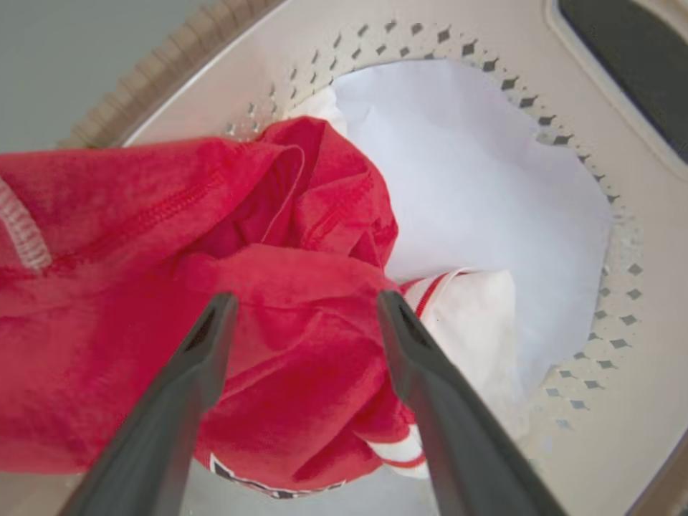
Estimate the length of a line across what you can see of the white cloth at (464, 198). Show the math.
Physical size: about 18.8 cm
Edges: (334, 83), (592, 312)
Size in pixels = sqrt((592 - 334)^2 + (312 - 83)^2) = 345 px
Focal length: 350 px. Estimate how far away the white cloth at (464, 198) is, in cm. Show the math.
Distance from the camera = focal length * physical size / size in pixels = 350 * 18.8 / 345 = 19.1 cm
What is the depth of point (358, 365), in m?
0.12
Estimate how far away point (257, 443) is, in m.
0.12
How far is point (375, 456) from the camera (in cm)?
13.4
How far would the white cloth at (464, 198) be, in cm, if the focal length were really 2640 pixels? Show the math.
Distance from the camera = focal length * physical size / size in pixels = 2640 * 18.8 / 345 = 143.9 cm
